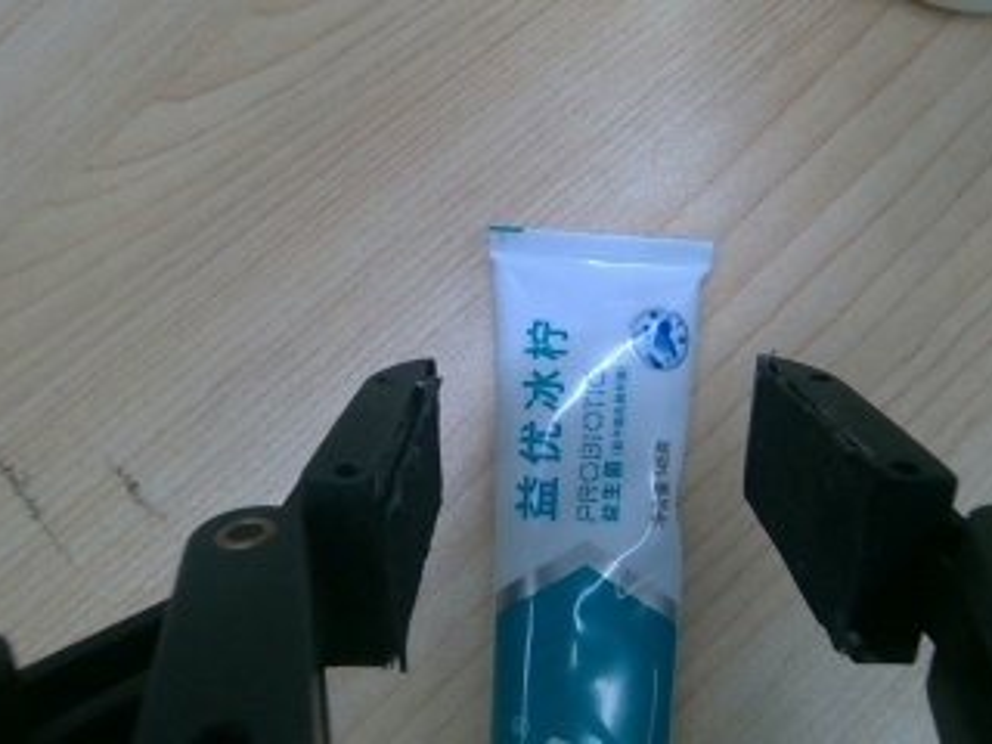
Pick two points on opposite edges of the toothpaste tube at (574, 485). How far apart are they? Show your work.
Actual size ≈ 3.5 cm
Edges: (497, 485), (677, 485)
Apparent size = 677 − 497 = 180 px
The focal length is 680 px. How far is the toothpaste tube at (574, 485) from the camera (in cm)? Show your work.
Depth = focal length × actual size / apparent size = 680 × 3.5 / 180 = 13.2 cm
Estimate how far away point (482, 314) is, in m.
0.148
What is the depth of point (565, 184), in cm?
14.9
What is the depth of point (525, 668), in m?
0.123
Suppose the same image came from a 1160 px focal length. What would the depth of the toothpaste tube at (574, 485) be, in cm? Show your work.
Depth = focal length × actual size / apparent size = 1160 × 3.5 / 180 = 22.6 cm
